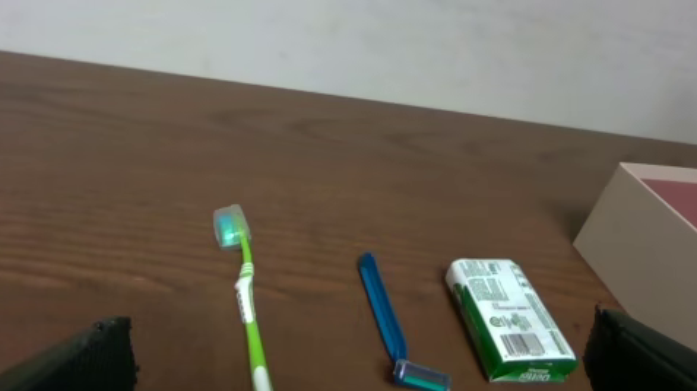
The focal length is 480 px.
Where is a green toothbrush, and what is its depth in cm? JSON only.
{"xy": [250, 323], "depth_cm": 28.5}
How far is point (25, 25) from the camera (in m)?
0.528
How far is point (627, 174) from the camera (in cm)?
37.7
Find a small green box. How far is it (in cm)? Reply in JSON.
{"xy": [509, 323], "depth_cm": 30.2}
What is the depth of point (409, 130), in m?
0.576
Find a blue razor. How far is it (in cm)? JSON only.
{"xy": [383, 323], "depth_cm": 30.8}
